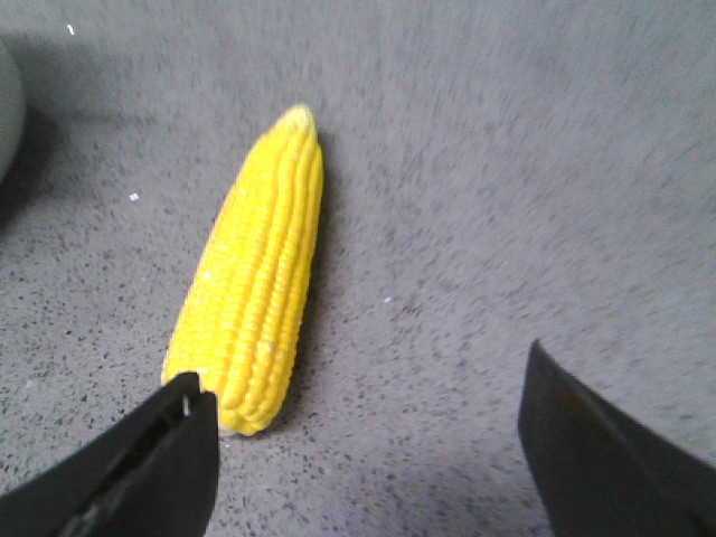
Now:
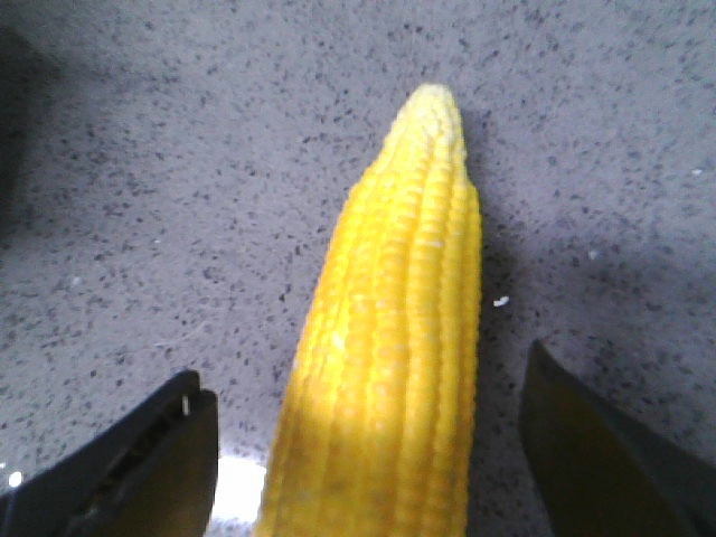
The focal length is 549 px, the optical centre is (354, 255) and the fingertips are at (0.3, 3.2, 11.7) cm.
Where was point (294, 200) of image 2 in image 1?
[223, 174]
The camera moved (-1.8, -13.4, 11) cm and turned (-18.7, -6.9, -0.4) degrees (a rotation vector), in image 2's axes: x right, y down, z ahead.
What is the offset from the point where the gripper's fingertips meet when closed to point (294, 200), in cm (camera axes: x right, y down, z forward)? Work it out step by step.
Match in image 1: (223, 174)
Lens distortion: small
Without the rotation = (223, 174) rotated by (18.7, 6.9, 0.4) degrees = (283, -23)
Parallax in y = -23 - 200 = -223 px
Pixels from centre = -23 - 255 = -278 px
Depth = (focal length · move down - pixels from centre · move ahead) / parallax = (549 · (-13.4) - (-278) · 11) / (-223) = (-7356.6 - (-3058)) / (-223) = -4298.6 / (-223) = 19.3 cm
Right of the camera = (x - centre x) · depth / focal length = (294 - 354) · 19.3 / 549 = -2.1 cm
Down from the camera = (y - centre y) · depth / focal length = (200 - 255) · 19.3 / 549 = -1.9 cm
Offset = (right, down, depth) - fingertips = (-2.1, -1.9, 19.3) - (0.3, 3.2, 11.7) = (-2.4, -5.1, 7.6) cm
Would the fingertips close on that exact spot? no
